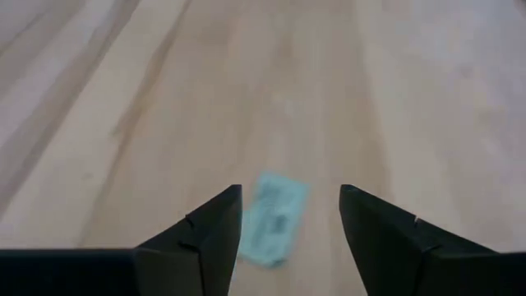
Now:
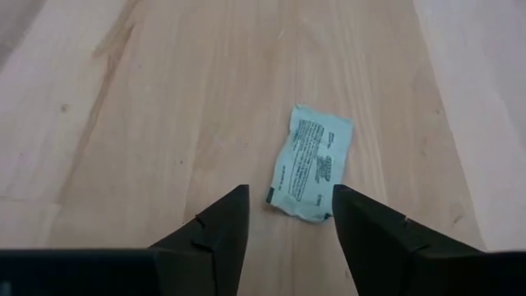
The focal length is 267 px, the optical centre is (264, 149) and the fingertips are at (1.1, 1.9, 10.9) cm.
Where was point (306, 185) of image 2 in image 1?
[263, 238]
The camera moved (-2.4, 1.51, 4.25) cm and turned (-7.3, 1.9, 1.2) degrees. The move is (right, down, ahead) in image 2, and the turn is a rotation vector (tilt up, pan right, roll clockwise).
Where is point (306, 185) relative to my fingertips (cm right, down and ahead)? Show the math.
Same point in image 1: (263, 238)
Lens distortion: small
Corrected for the turn = (263, 238) rotated by (7.3, -1.9, -1.2) degrees = (256, 202)
Shift in x = 256 − 306 = -50 px
Pixels from centre = 256 − 264 = -8 px
Depth = (focal length × move right − pixels from centre × move ahead) ÷ shift = (267 × (-2.4) − (-8) × 4.25) ÷ (-50) = (-640.8 − (-34)) ÷ (-50) = -606.8 ÷ (-50) = 12.1 cm
Right of the camera = (x − centre x) × depth ÷ focal length = (306 − 264) × 12.1 ÷ 267 = 1.9 cm
Down from the camera = (y − centre y) × depth ÷ focal length = (185 − 149) × 12.1 ÷ 267 = 1.6 cm
From the fingertips = (right, down, depth) − fingertips = (1.9, 1.6, 12.1) − (1.1, 1.9, 10.9) = (0.8, -0.3, 1.2) cm
Is that point where the fingertips would close? maybe
